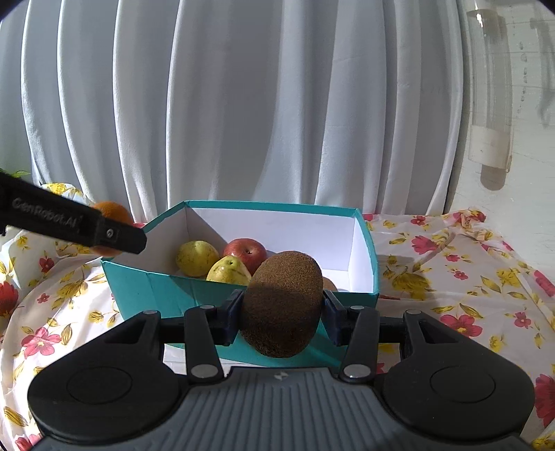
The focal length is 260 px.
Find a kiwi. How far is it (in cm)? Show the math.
Pixel: (282, 304)
Edge pixels: (243, 297), (321, 310)
Apparent size = √((321 - 243)² + (310 - 297)²) = 79 px
Physical size ≈ 3.8 cm
Depth = focal length · physical size / apparent size = 260 · 3.8 / 79 = 12.5 cm
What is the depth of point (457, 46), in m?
0.40
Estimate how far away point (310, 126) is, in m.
0.53
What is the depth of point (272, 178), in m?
0.57
